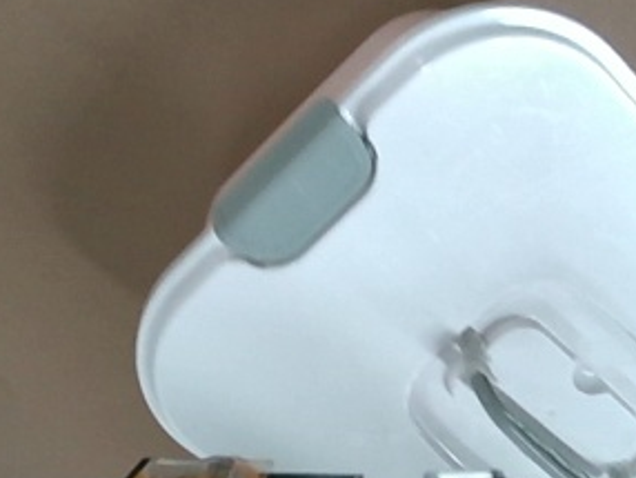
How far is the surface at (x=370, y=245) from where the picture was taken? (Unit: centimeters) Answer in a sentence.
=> The surface at (x=370, y=245) appears at a camera distance of 33.1 cm.
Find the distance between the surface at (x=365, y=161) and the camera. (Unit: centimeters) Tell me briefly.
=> The depth of the surface at (x=365, y=161) is 31.5 cm.
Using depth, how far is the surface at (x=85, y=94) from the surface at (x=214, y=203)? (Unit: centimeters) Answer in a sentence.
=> In the real scene, the surface at (x=85, y=94) and the surface at (x=214, y=203) are separated by 15.8 cm, point to point.
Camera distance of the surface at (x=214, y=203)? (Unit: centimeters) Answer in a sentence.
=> The camera sees the surface at (x=214, y=203) at a depth of 33.2 cm.
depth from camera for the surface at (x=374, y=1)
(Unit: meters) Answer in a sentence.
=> The distance from the camera to the surface at (x=374, y=1) is 0.445 m.
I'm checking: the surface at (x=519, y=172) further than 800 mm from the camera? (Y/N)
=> N
